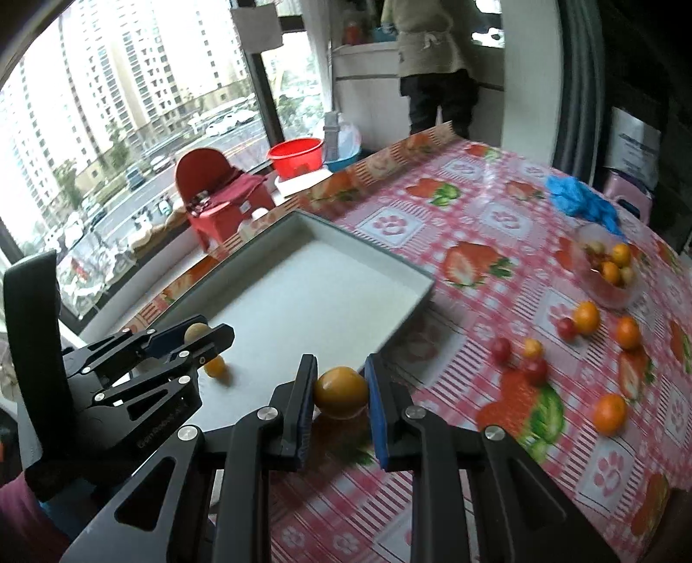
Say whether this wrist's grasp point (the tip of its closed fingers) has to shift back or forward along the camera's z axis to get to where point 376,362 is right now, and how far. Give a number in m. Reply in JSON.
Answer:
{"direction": "back", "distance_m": 0.019}

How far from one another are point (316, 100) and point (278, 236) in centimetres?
181.3

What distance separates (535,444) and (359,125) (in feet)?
6.339

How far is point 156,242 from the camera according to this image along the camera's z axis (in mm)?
1209

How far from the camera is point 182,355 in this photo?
0.135 meters

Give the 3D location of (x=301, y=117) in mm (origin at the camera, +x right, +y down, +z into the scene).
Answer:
(-288, -1343, 1661)

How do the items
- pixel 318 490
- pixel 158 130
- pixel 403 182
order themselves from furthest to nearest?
pixel 158 130
pixel 403 182
pixel 318 490

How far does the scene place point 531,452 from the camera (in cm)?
14.7

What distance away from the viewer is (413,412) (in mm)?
76

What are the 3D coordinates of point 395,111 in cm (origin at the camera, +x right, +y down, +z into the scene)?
(34.6, -112.9, 132.0)

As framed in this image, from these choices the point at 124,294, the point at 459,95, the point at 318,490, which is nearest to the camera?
the point at 318,490

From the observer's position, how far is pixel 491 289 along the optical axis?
0.843 feet

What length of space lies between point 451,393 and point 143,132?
8.022ft

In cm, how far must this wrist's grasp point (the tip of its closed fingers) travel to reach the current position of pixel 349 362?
10.6

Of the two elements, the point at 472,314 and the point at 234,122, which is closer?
the point at 472,314

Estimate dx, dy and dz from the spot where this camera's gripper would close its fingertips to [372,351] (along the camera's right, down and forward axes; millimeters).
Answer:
(28, 13, 106)

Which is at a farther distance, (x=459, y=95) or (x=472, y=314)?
(x=459, y=95)

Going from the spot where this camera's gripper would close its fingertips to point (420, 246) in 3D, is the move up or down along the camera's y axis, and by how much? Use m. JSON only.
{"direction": "up", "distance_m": 0.098}

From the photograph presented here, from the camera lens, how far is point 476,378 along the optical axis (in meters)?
0.202

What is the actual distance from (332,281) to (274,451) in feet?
0.789

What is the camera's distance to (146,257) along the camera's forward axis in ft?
3.911

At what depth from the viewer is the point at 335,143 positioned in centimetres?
155.4

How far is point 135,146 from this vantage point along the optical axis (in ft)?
4.529

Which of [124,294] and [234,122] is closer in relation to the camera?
[124,294]

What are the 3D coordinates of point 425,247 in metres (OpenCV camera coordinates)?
(0.107, -0.059, 0.314)

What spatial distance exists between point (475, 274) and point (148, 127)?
94.18 inches

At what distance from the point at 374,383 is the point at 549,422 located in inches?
7.71
